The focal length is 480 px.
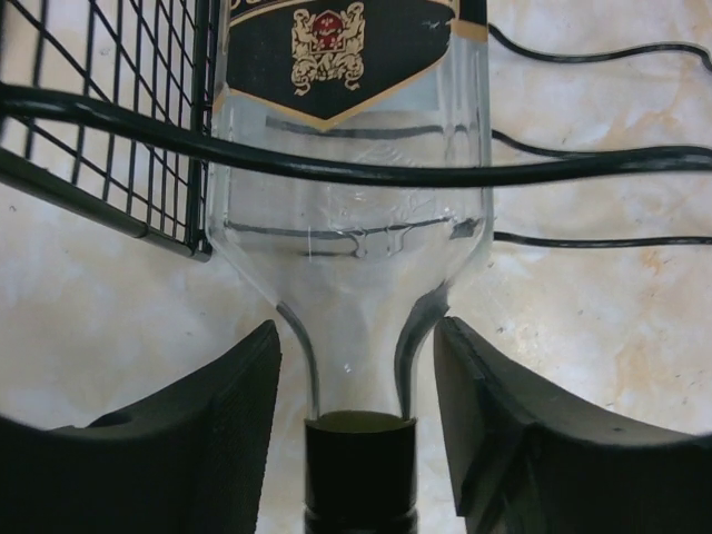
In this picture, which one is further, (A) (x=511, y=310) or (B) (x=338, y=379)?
(A) (x=511, y=310)

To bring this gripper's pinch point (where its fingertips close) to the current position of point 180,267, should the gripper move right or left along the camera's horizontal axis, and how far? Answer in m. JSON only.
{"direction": "left", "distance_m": 0.064}

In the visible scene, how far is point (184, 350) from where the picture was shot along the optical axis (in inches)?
6.68

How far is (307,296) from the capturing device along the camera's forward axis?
108 millimetres

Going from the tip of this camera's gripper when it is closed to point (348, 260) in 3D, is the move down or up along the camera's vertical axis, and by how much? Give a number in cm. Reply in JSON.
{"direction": "up", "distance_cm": 2.1}

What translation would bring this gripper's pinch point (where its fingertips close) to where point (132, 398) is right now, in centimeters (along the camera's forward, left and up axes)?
(1.7, 7.9, -2.6)

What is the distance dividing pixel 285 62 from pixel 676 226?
18.5cm

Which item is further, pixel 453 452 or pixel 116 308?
pixel 116 308

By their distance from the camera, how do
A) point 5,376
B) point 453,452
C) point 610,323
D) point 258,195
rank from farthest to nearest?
1. point 610,323
2. point 5,376
3. point 453,452
4. point 258,195

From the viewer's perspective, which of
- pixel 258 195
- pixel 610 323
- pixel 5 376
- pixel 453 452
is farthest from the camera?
pixel 610 323

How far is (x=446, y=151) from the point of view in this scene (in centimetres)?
10.0

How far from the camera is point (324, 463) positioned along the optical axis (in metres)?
0.115

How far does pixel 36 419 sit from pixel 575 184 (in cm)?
21.9

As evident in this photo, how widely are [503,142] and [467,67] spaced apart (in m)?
0.100

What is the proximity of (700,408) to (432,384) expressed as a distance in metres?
0.120

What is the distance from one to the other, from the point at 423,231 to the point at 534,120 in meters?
0.123

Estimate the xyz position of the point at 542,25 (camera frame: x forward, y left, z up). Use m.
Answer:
(0.199, -0.078, 0.102)

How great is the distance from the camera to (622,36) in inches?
8.07

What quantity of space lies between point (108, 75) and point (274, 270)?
4.62 inches

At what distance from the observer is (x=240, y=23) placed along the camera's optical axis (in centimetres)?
10.8

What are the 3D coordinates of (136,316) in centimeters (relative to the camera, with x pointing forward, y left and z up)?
(16.8, 7.6, -1.7)

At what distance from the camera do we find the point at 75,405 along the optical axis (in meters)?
0.163

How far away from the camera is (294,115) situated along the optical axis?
10.2 centimetres

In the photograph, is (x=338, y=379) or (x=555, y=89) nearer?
(x=338, y=379)

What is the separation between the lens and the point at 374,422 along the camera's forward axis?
0.115 meters

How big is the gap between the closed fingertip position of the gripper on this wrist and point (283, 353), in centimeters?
4.0

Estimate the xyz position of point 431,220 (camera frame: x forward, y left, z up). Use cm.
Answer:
(10.1, -1.6, 1.0)
